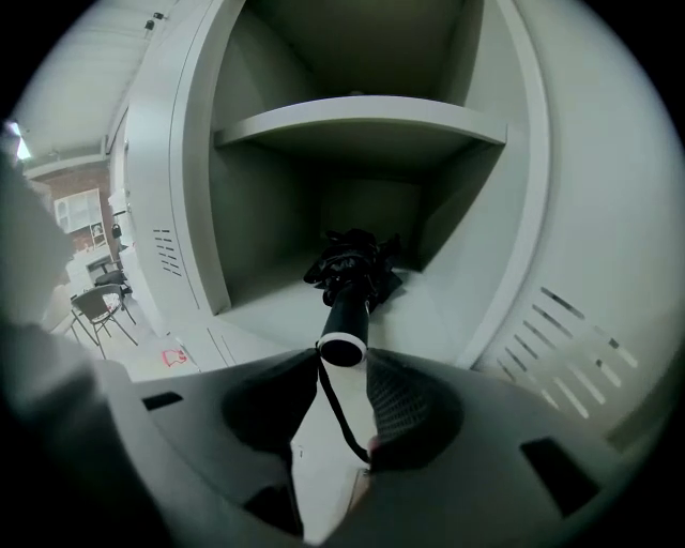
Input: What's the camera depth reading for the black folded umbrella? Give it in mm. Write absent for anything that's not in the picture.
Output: 158
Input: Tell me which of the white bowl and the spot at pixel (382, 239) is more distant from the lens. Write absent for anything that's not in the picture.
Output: absent
